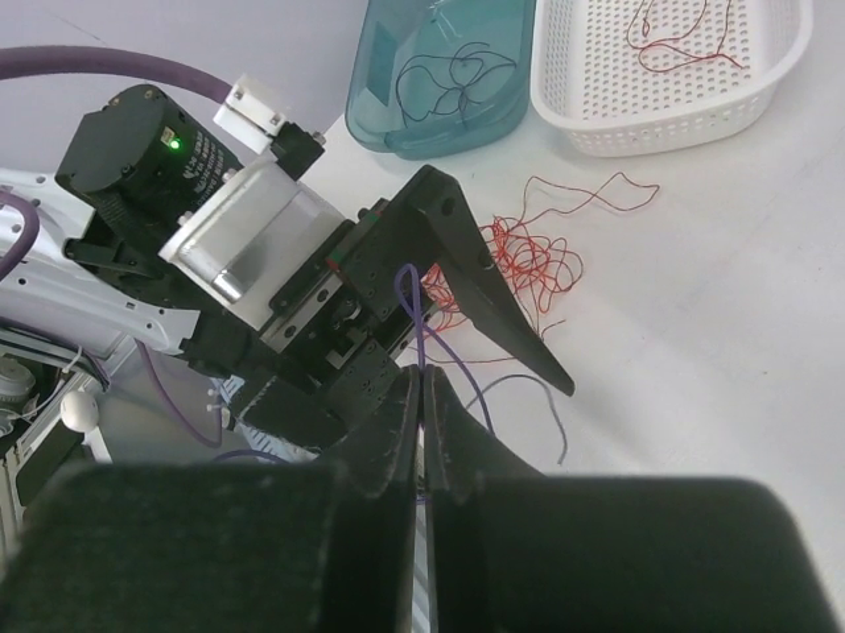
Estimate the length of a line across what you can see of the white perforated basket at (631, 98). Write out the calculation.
Actual span ~ 22.1 cm
Opposite edges: (532, 78), (782, 78)
Span in the image = 782 - 532 = 250 px
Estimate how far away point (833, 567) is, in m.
0.357
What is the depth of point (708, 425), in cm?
42.3
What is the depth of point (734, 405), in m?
0.420
